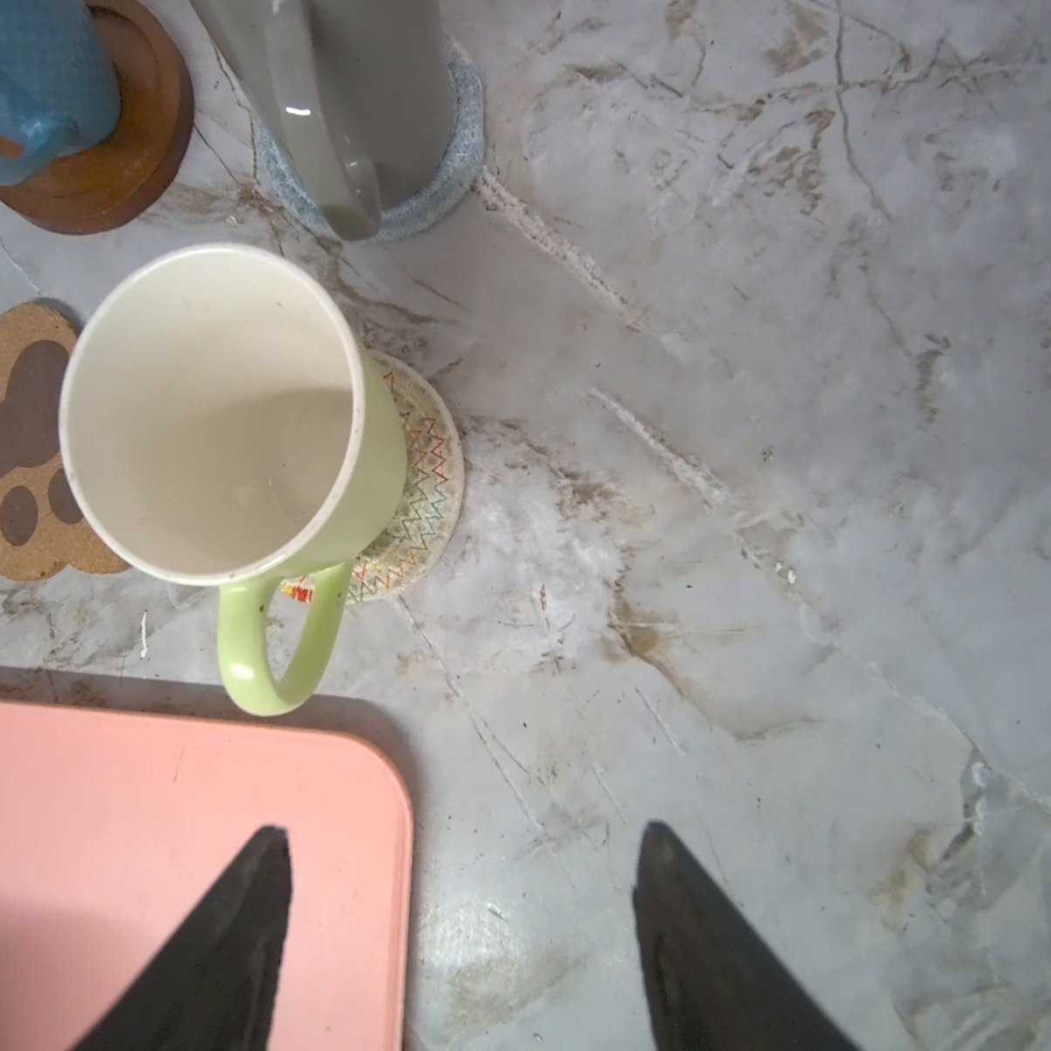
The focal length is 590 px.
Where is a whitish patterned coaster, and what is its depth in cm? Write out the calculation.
Position in the image: (425, 475)
Endpoints: (400, 589), (422, 379)
Apparent span = sqrt((422 - 400)**2 + (589 - 379)**2) = 211 px
True span ~ 8.3 cm
Depth = focal length * true span / apparent span = 590 * 8.3 / 211 = 23.2 cm
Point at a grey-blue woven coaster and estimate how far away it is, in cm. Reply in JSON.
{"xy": [455, 172], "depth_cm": 25.7}
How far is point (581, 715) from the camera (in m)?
0.24
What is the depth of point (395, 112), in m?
0.21
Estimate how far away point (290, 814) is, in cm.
24.6
